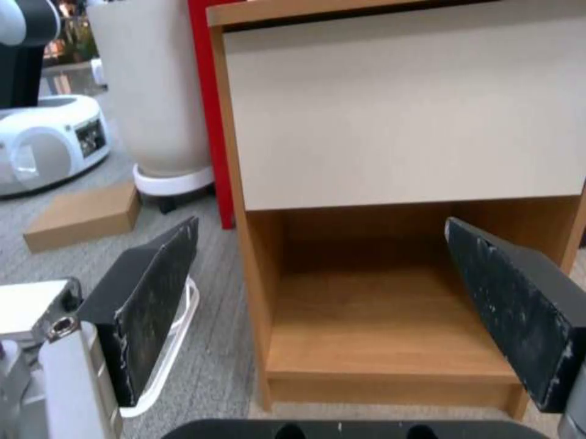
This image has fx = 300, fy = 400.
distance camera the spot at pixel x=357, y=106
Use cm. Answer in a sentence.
I'd say 29.6 cm.
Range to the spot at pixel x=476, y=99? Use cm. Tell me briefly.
Around 28.4 cm.
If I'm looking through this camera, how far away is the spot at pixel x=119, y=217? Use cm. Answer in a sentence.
The spot at pixel x=119, y=217 sits about 92.5 cm away.
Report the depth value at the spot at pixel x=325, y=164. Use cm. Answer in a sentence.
That's 32.3 cm.
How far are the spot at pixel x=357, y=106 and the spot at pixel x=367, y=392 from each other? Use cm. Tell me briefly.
Approximately 33.2 cm.
